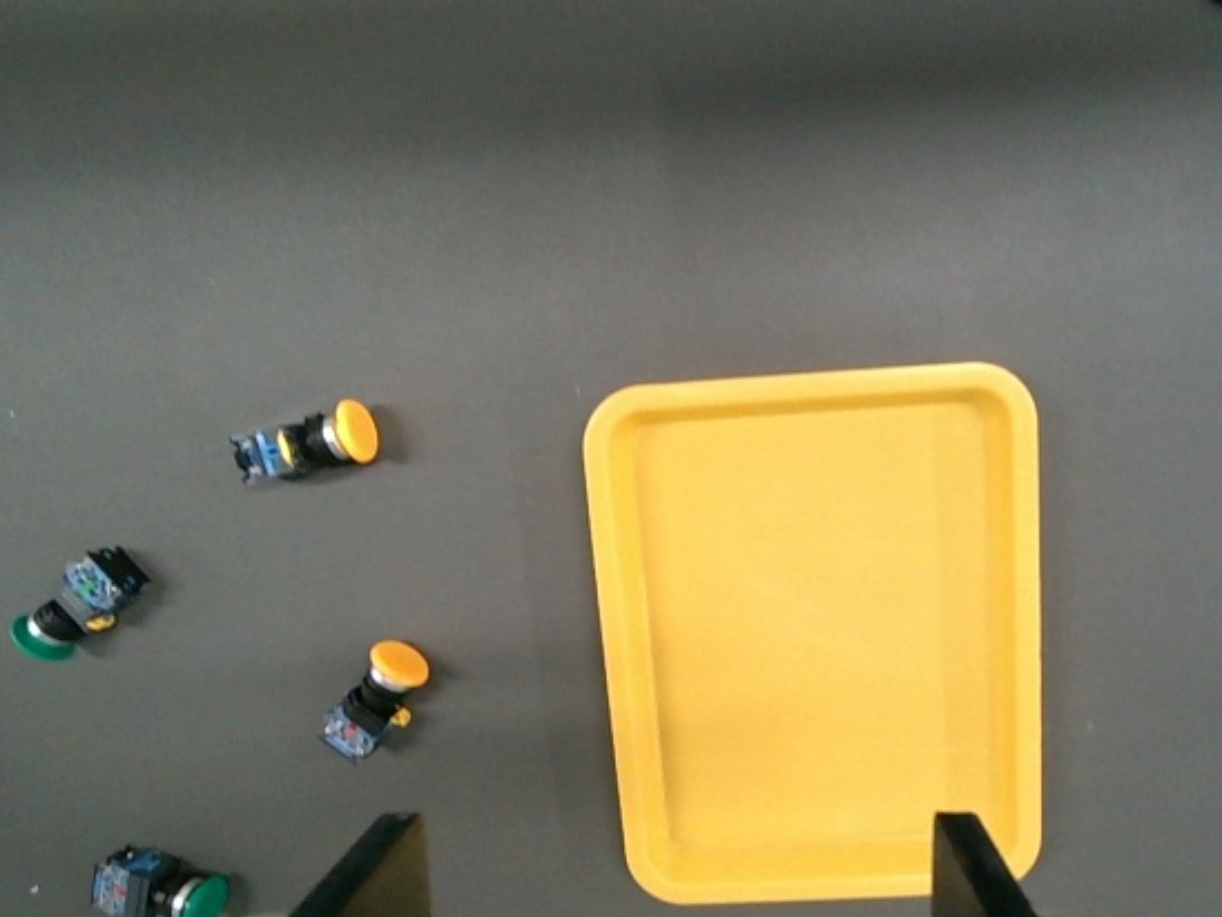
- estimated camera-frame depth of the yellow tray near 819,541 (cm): 53.9
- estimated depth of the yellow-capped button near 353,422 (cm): 52.8
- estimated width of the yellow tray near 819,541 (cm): 26.4
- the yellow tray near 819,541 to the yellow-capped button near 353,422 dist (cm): 29.6
